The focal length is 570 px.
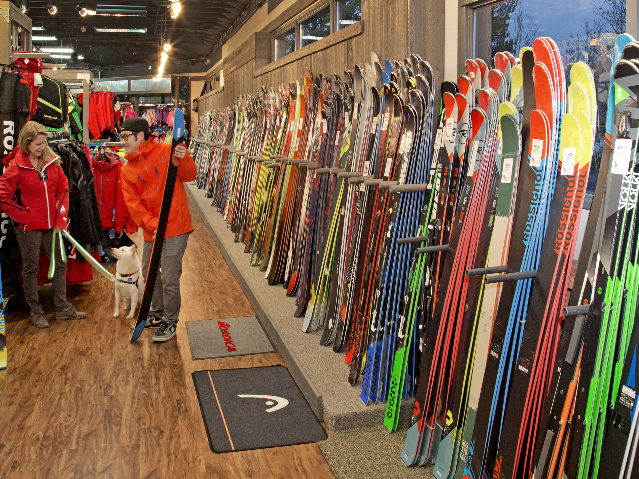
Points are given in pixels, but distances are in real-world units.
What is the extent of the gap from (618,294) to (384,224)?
1.45 metres

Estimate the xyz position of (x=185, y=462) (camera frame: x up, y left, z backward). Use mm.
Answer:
(-956, 573, -2452)

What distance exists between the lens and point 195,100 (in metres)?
19.8

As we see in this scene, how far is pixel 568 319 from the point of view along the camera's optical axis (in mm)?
1721

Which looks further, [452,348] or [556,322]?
[452,348]

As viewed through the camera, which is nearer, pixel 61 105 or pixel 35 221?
pixel 35 221

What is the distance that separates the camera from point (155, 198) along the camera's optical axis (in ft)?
12.6

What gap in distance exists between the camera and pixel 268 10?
812 cm

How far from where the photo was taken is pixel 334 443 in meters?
2.59

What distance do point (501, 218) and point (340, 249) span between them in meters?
1.55

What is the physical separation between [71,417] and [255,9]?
7821 mm

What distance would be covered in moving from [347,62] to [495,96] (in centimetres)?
249

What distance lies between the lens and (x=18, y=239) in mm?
4023

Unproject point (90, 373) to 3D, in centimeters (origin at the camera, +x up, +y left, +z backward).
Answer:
(-79, 134, -334)

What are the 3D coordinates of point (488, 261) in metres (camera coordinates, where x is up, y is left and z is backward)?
(-0.08, -0.62, -2.12)

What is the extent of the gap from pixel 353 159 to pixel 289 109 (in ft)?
6.75

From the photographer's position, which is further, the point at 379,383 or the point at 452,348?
the point at 379,383

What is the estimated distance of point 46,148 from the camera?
400 centimetres

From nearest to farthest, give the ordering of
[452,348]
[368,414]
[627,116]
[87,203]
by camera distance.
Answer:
[627,116] → [452,348] → [368,414] → [87,203]

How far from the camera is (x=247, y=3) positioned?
10119mm

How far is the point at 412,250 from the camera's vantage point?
2.76 metres

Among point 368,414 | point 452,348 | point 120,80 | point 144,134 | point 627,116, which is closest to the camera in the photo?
point 627,116

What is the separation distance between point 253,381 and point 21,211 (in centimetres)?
206
